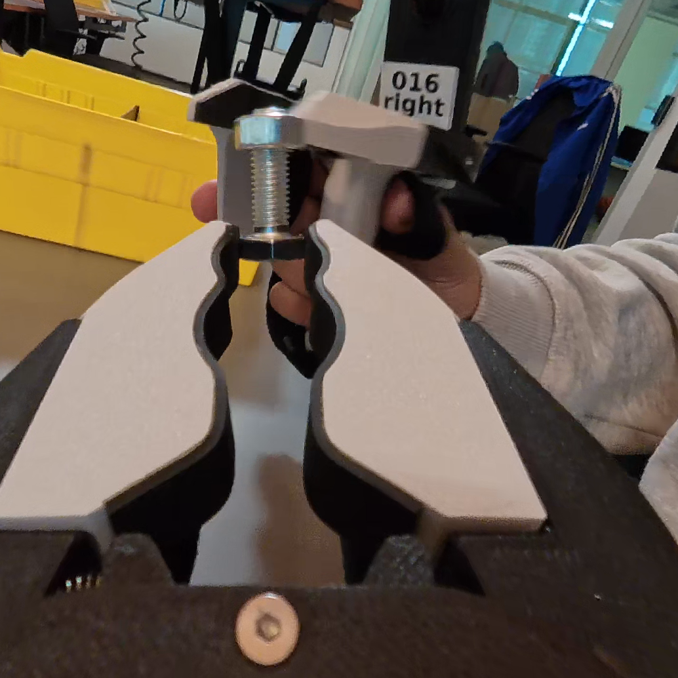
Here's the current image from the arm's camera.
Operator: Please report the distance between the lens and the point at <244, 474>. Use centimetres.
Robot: Somewhere near 24.4 centimetres.
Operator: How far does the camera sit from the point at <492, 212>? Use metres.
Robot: It's roughly 2.210 metres from the lens.
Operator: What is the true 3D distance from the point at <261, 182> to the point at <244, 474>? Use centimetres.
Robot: Roughly 15.6 centimetres.
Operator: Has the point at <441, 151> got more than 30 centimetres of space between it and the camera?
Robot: no
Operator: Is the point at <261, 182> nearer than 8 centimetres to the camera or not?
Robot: no
